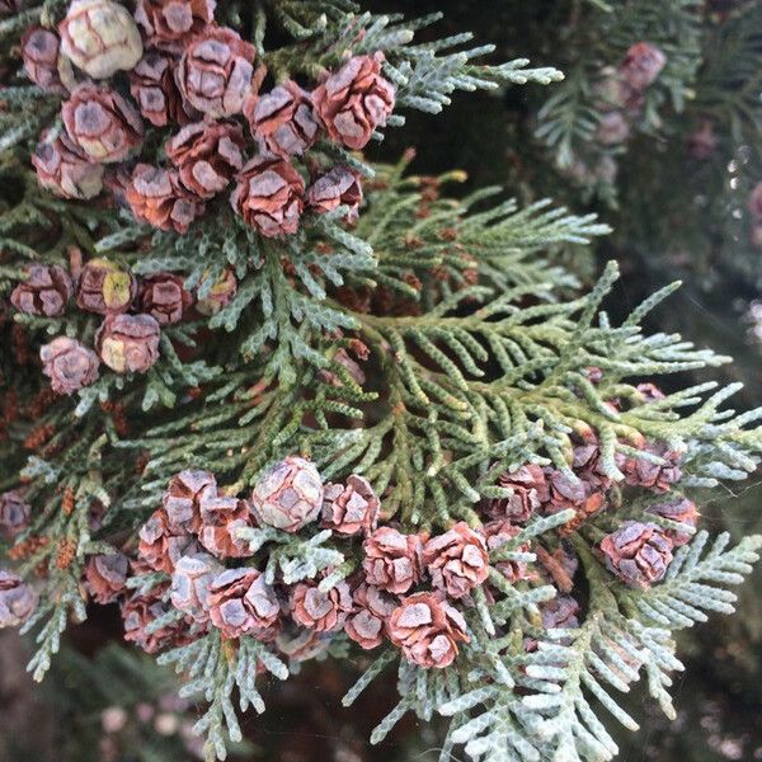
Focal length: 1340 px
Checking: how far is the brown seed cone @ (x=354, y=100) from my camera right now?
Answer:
16.4 cm.
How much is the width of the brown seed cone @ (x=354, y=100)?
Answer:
1.2 cm.
